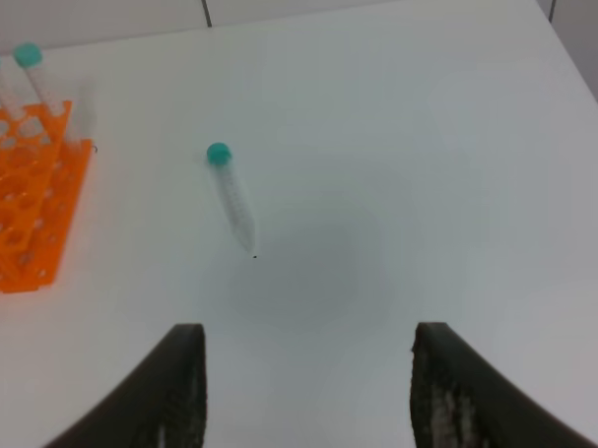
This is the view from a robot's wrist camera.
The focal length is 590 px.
Q1. Hey, is the hand aimed at the test tube @ x=231, y=194 to within about 50 millimetres?
A1. no

Q2. Looking down the gripper's axis, how far ahead of the tips is the test tube @ x=231, y=194? In millimeters, please. Leave out the unit.
A2. 376

